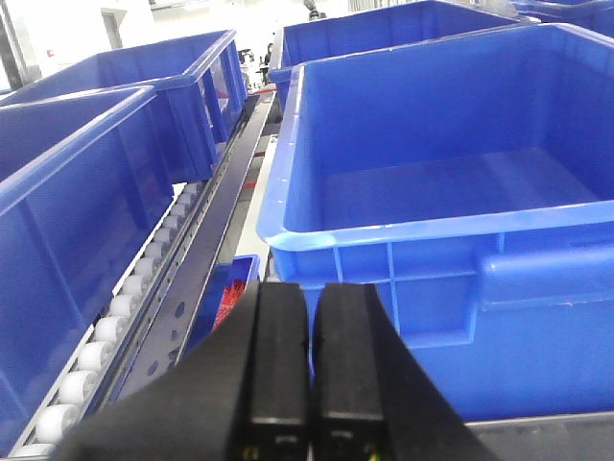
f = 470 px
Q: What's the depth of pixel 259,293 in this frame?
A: 11.2cm
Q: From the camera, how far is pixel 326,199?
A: 61.6cm
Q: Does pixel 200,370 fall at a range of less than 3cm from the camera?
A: No
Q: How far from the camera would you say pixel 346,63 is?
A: 60.0cm
